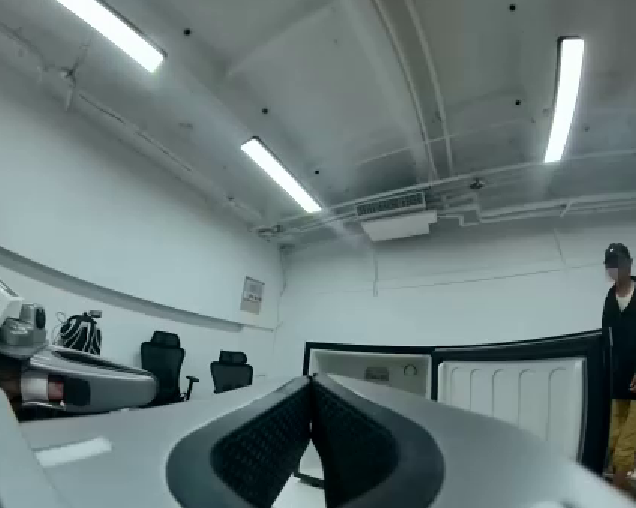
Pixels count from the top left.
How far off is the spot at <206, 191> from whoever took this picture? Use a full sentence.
From where the picture was taken, the spot at <206, 191> is about 9.8 feet away.
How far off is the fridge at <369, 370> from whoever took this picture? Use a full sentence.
From where the picture was taken, the fridge at <369, 370> is about 2.6 feet away.
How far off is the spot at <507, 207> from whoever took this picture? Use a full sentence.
From where the picture was taken, the spot at <507, 207> is about 7.2 feet away.
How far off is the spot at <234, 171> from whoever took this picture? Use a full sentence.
From where the picture was taken, the spot at <234, 171> is about 9.7 feet away.
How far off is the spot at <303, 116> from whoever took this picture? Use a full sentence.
From where the picture was taken, the spot at <303, 116> is about 7.4 feet away.
